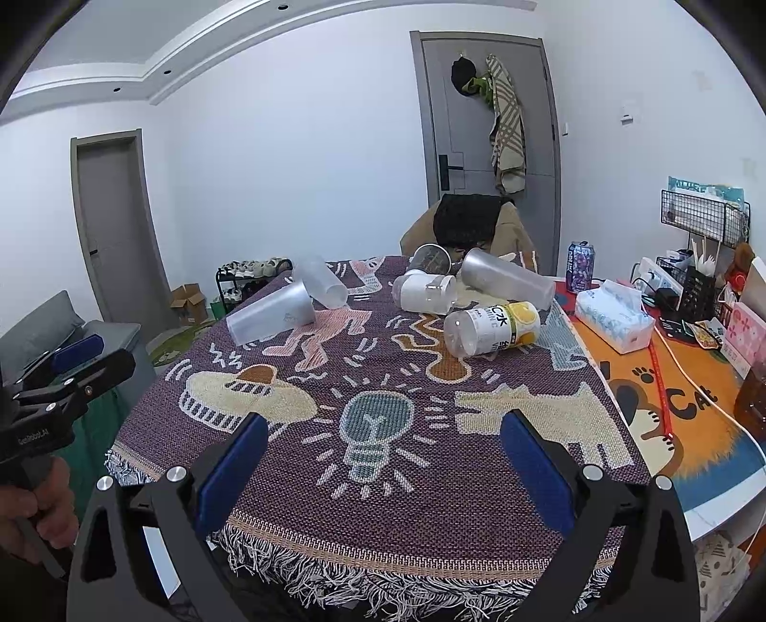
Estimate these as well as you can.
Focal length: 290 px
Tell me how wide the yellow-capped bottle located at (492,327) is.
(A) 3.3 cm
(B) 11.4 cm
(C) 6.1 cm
(C) 6.1 cm
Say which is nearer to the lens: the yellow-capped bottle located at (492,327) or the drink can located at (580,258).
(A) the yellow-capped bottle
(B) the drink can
(A) the yellow-capped bottle
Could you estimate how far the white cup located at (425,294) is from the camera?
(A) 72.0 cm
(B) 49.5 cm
(B) 49.5 cm
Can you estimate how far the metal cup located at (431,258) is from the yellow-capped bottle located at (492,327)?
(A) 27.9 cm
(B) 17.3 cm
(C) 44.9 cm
(A) 27.9 cm
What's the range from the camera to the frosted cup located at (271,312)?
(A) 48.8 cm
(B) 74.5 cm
(A) 48.8 cm
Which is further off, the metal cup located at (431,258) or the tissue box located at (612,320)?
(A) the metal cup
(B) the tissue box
(A) the metal cup
